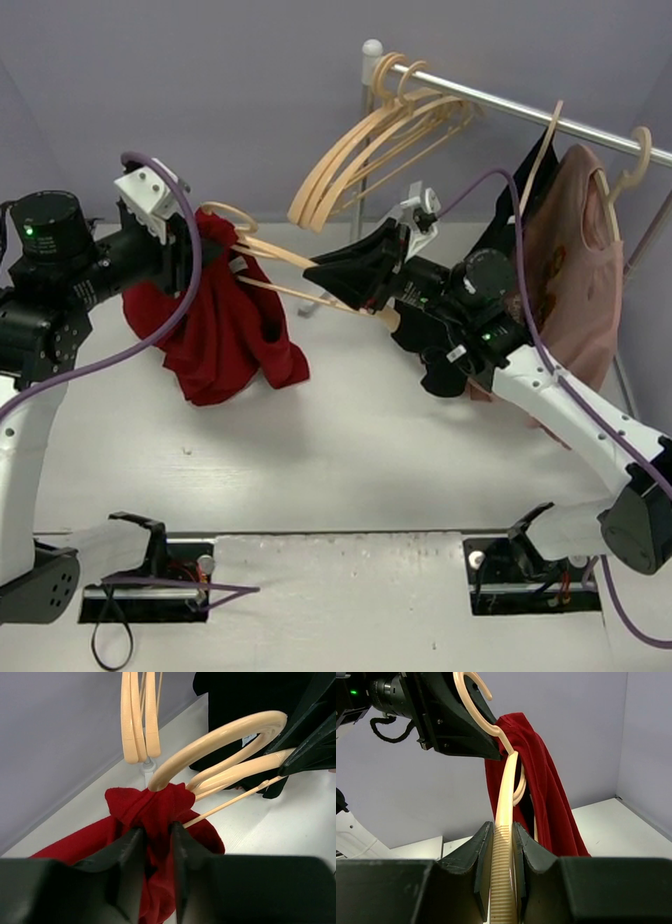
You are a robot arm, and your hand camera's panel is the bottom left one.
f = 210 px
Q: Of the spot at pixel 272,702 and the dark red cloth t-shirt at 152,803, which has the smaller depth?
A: the dark red cloth t-shirt at 152,803
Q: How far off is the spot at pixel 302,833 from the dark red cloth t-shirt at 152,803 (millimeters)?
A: 576 millimeters
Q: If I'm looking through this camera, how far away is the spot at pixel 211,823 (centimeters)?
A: 59.8 centimeters
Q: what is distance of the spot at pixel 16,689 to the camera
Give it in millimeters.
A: 439 millimeters
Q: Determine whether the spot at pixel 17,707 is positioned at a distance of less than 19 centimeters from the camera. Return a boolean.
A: false
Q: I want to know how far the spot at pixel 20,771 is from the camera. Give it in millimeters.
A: 547 millimeters
